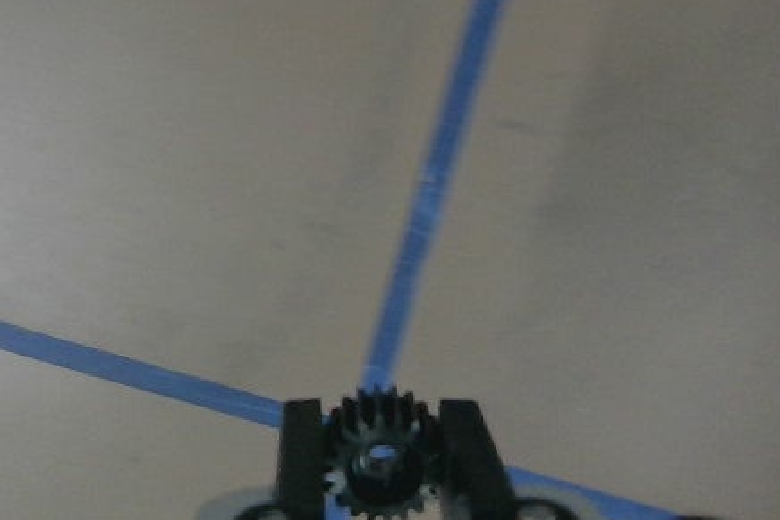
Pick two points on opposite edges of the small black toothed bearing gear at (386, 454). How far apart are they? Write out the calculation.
True span ≈ 1.8 cm
Edges: (327, 457), (439, 452)
Span in the image = √((439 − 327)² + (457 − 452)²) = 112 px
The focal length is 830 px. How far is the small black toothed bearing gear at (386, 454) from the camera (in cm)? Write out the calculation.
Distance from the camera = focal length × true span ÷ span in the image = 830 × 1.8 ÷ 112 = 13.3 cm
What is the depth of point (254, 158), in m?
0.273
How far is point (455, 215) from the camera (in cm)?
27.6
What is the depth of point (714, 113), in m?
0.269
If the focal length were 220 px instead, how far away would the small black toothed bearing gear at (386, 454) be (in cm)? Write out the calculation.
Distance from the camera = focal length × true span ÷ span in the image = 220 × 1.8 ÷ 112 = 3.5 cm
